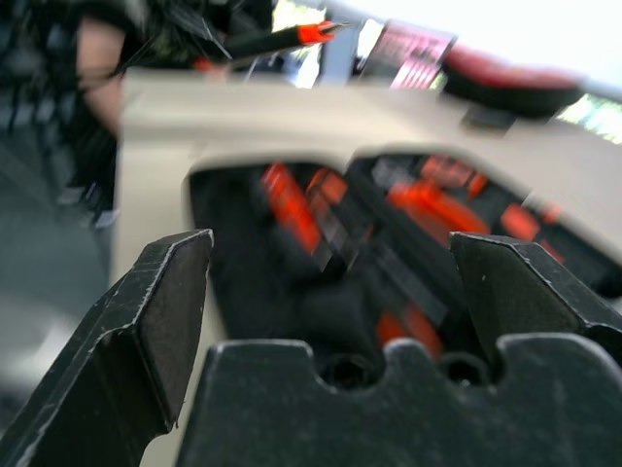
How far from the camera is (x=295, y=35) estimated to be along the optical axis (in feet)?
1.049

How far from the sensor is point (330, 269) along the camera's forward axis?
252 millimetres

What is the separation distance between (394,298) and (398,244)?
1.90 inches

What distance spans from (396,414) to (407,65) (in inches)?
41.68

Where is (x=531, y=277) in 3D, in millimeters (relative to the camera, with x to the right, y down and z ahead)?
(41, 8, 68)

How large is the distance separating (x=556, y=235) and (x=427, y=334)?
15.9cm

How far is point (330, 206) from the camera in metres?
0.310

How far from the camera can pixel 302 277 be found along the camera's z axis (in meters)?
0.246

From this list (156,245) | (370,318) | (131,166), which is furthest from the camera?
(131,166)

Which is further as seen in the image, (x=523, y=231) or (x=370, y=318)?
(x=523, y=231)

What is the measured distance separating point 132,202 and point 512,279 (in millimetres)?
315

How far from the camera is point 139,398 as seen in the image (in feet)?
0.205

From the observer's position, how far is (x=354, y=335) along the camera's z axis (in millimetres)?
210

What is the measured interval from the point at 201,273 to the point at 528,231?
290 mm

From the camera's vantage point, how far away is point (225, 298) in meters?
0.225

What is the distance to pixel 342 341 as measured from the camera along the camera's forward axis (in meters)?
0.207

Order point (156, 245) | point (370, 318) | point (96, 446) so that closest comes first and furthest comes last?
1. point (96, 446)
2. point (156, 245)
3. point (370, 318)

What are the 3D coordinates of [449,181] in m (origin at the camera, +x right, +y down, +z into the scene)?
(0.133, -0.046, 0.350)

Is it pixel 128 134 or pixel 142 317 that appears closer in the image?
pixel 142 317

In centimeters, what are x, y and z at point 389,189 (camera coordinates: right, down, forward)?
(7.1, -3.6, 32.4)

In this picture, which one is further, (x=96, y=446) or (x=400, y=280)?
(x=400, y=280)

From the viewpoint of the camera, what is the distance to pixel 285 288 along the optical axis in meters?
0.240
